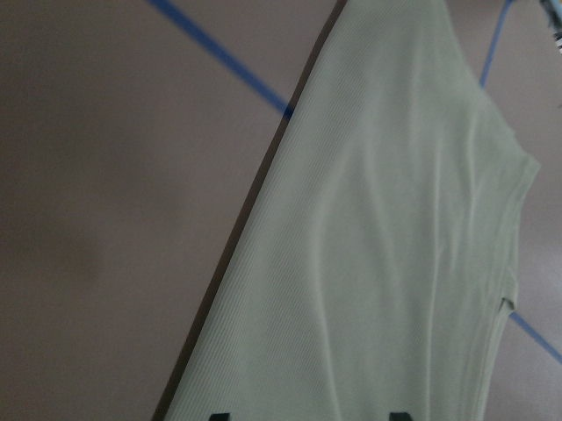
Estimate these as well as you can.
Range to the spot at pixel x=317, y=83? 27.5 cm.
How far off is the spot at pixel x=536, y=231 from whoever took this picture? 46.1 cm, roughly.
Please report the distance between the lens and the spot at pixel x=527, y=310. I'd estimate 44.1 cm.
please estimate depth for the spot at pixel x=103, y=217 Depth: 19.8 cm.
Work out how far the spot at pixel x=371, y=184 is from the camera's viewpoint. It's 30.6 cm away.
Please give distance of the spot at pixel x=536, y=231 from the spot at pixel x=527, y=310. Roughly 9.1 cm in a straight line.
What's the camera depth reading for the spot at pixel x=179, y=208? 22.1 cm, roughly.
